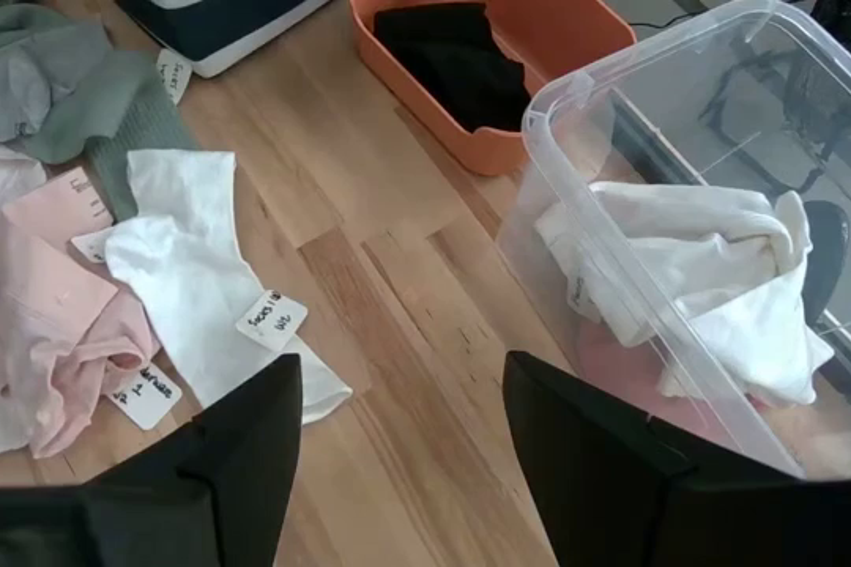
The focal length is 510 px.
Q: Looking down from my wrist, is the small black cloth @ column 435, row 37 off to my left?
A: no
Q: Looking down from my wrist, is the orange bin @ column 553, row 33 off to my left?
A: no
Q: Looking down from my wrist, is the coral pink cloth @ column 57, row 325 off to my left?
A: yes
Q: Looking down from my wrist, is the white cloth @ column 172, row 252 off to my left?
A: yes
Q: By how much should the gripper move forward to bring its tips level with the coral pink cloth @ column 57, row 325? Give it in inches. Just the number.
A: 7.5
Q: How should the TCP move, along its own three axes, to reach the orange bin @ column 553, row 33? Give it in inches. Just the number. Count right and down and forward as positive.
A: [5.7, -4.1, 14.4]
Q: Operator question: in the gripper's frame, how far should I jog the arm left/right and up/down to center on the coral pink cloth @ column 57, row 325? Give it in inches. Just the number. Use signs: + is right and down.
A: [-7.9, 3.1]
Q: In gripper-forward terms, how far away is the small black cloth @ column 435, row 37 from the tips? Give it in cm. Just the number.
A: 35.4
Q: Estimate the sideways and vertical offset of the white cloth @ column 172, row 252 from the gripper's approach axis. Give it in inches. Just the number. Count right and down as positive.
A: [-5.8, 2.0]
